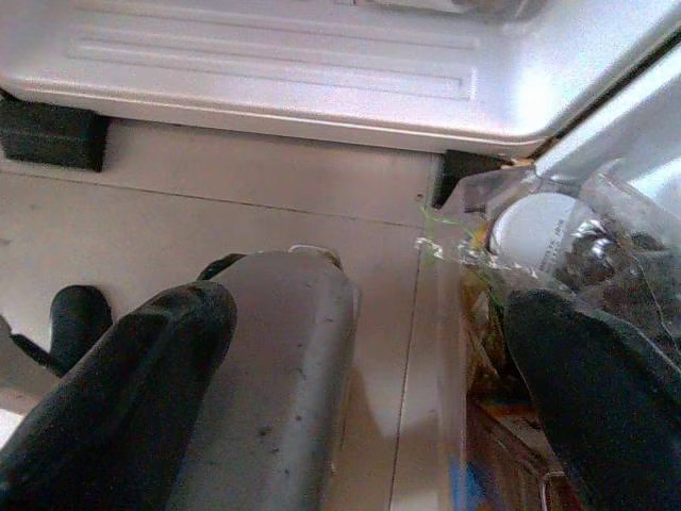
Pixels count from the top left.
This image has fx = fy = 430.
Q1. Let me know the depth of the surface at [300, 52]. Report lengths in inches.
A1. 17.5

Q2. I want to know how far the surface at [579, 369] is from the camera. Report lengths in inches.
A2. 2.9

Q3. Could you estimate how much farther the surface at [273, 88] is from the camera than the surface at [262, 430]? Report lengths in inches.
A3. 13.9

Q4. Which is closer: the surface at [525, 93], the surface at [122, 238]?
A4. surface at [525, 93]

Q5. Quick check: how far is the surface at [579, 369] from the surface at [122, 238]? Report lengths in inches.
A5. 22.1

